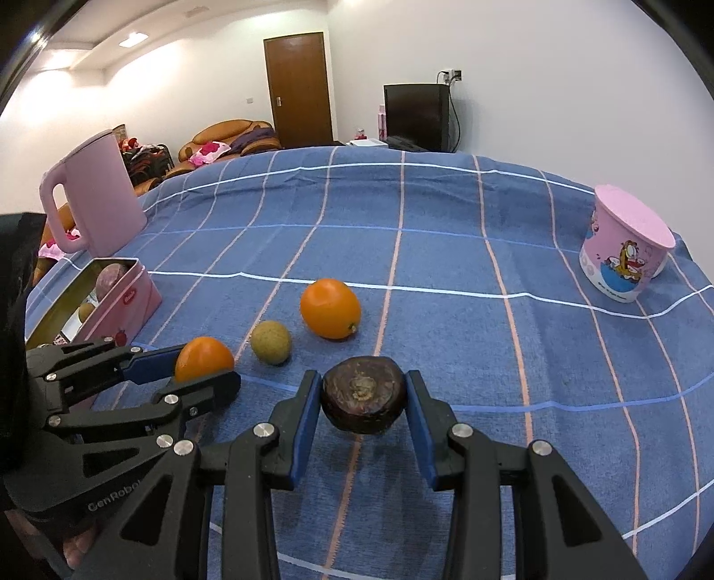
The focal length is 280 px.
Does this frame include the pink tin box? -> yes
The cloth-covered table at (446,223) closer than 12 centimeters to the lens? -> no
